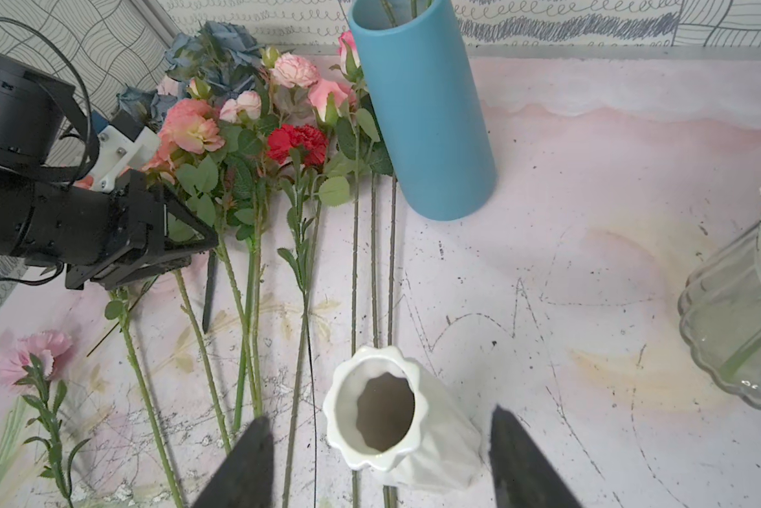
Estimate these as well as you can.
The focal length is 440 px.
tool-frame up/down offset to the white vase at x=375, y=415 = Down 111mm
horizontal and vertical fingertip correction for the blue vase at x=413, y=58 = Right 23mm; up 29mm
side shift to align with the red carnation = Left 88mm
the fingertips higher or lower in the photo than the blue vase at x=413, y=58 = Lower
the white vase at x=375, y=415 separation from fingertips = 144mm
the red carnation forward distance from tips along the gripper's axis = 403mm
